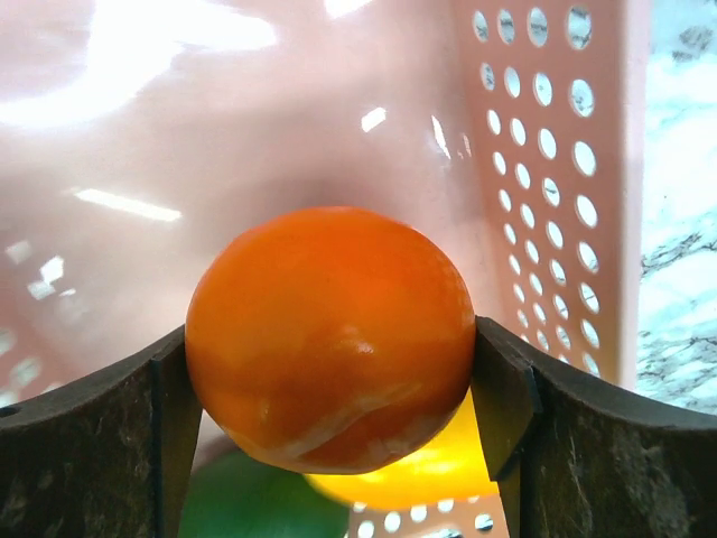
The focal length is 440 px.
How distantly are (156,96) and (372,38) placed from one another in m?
0.07

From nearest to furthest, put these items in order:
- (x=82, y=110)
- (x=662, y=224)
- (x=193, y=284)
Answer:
(x=82, y=110)
(x=193, y=284)
(x=662, y=224)

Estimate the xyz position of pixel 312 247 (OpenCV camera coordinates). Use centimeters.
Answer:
(-1.2, -0.6, 10.5)

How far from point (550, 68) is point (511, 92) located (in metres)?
0.02

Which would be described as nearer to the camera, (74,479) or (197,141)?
(74,479)

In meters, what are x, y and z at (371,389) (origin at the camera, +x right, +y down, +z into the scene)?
(0.002, 0.027, 0.102)

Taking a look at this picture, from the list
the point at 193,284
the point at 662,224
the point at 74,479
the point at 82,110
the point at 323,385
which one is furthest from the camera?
the point at 662,224

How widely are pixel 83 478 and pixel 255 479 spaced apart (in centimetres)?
13.8

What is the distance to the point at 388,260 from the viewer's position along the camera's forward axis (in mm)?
108

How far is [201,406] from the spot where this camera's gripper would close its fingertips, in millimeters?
50

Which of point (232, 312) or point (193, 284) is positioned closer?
point (232, 312)

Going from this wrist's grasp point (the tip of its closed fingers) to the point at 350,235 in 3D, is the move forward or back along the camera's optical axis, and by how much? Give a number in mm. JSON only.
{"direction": "back", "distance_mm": 41}

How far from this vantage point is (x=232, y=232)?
17.3 cm

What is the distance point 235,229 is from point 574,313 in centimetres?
12.6

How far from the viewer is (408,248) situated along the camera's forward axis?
4.46 inches

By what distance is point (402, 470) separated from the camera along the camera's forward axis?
0.19 meters

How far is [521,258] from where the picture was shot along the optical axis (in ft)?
0.55

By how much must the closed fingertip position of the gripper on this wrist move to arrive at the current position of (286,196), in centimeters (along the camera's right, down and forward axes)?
(-2.2, -4.7, 2.0)

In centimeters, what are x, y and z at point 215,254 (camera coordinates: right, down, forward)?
(-5.8, -0.6, 17.7)

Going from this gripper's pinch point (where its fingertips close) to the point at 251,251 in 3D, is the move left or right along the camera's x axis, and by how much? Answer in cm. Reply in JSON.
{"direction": "left", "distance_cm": 2.0}

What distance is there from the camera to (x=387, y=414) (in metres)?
0.10

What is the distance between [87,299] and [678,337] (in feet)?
1.00

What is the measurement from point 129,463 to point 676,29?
0.23 meters

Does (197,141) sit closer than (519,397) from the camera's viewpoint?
No

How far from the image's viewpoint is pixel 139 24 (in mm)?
135

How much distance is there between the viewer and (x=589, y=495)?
72 millimetres

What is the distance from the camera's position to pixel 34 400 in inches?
3.25
